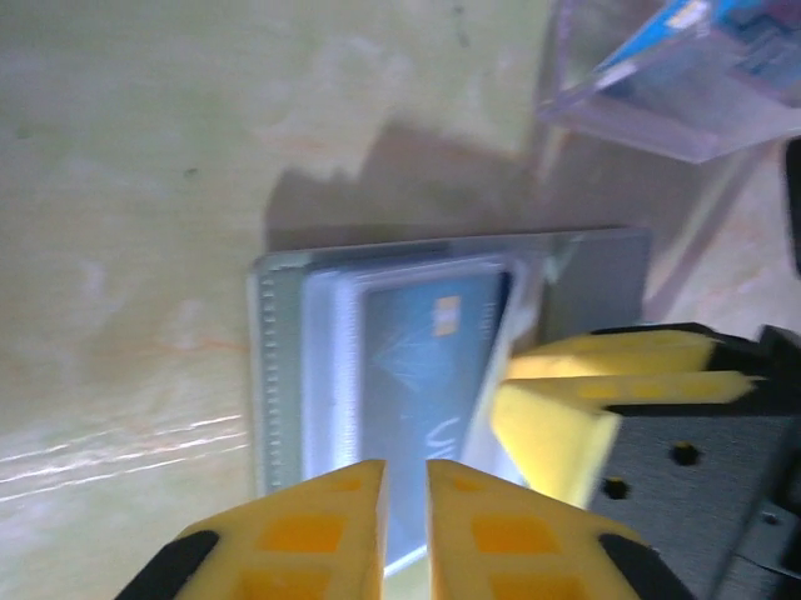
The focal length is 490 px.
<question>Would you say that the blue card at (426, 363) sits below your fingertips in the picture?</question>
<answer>no</answer>
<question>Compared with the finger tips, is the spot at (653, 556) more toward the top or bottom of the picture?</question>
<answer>bottom</answer>
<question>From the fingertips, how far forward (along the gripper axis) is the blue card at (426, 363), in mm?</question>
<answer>around 42 millimeters</answer>
